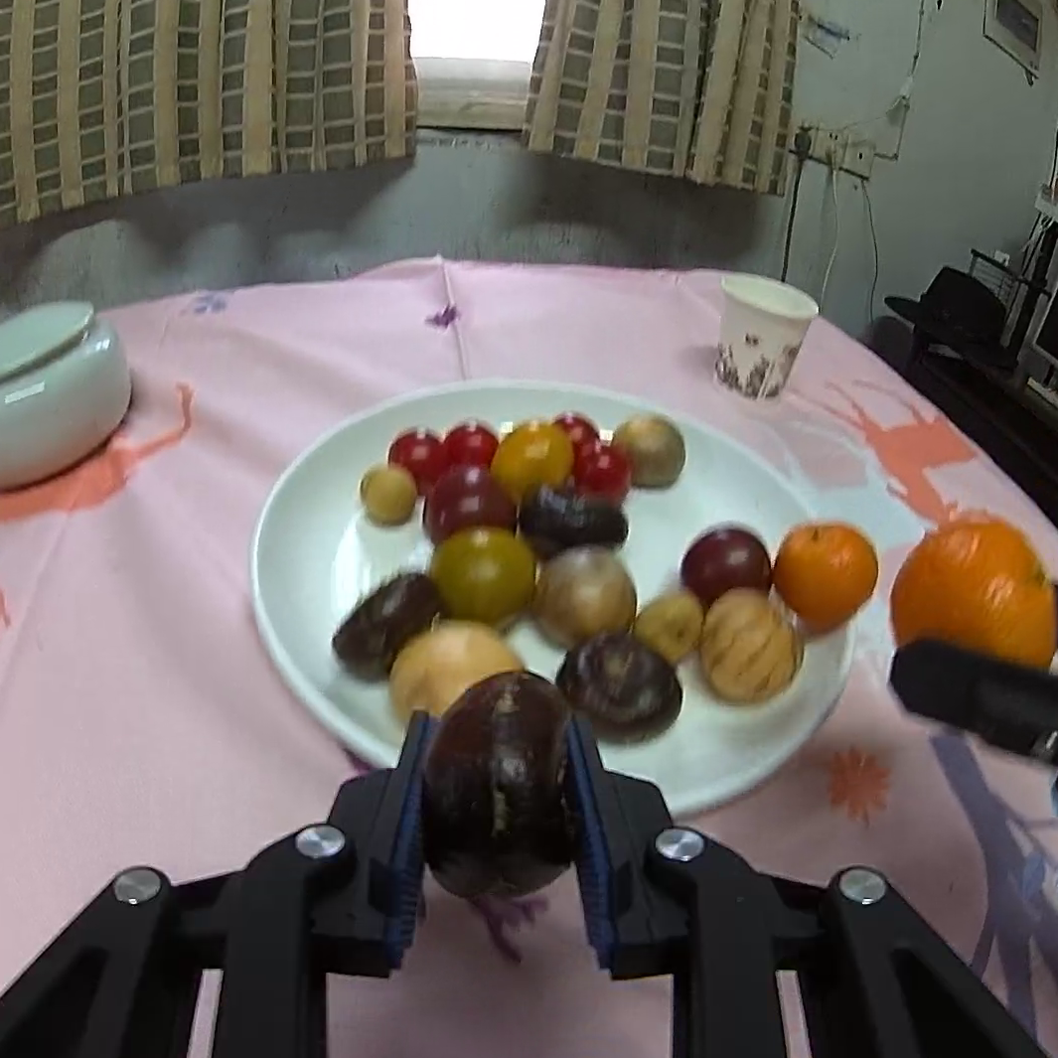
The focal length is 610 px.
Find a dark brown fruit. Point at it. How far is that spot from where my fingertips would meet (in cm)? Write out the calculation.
Where the fingertips would meet: pixel (495, 731), depth ~ 13.1 cm
Dark brown fruit: pixel (499, 827), depth ~ 8.8 cm
Ahead = object depth - fingertip depth = 8.8 - 13.1 = -4.3 cm
Right of the fingertips ~ 0.1 cm
Down from the fingertips ~ 0.4 cm
Total distance = sqrt(ahead**2 + right**2 + down**2) = sqrt((-4.3)**2 + 0.1**2 + 0.4**2) = 4.3 cm
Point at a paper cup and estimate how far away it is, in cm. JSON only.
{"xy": [770, 315], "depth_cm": 34.9}
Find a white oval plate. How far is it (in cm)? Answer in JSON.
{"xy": [317, 553], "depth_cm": 25.6}
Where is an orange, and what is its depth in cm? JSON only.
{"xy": [825, 566], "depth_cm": 20.9}
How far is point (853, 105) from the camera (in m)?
0.787
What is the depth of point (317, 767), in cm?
19.8
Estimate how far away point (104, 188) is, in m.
0.657
